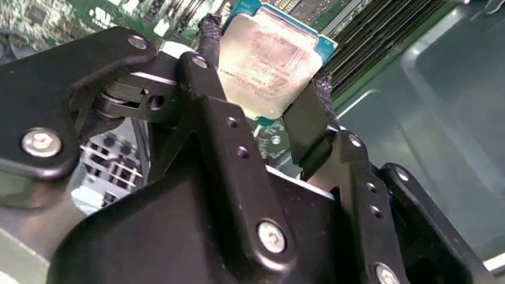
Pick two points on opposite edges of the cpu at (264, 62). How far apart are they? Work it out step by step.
True size ≈ 4.2 cm
Endpoints: (221, 37), (305, 86)
Size in the image = sqrt((305 - 221)^2 + (86 - 37)^2) = 97 px
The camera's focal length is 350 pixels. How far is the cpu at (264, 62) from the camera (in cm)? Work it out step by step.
Depth = focal length * true size / size in the image = 350 * 4.2 / 97 = 15.2 cm
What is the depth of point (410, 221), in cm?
10.0
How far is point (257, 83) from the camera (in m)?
0.148
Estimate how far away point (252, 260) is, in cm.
5.7
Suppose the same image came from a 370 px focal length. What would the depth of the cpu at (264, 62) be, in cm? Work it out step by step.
Depth = focal length * true size / size in the image = 370 * 4.2 / 97 = 16.0 cm
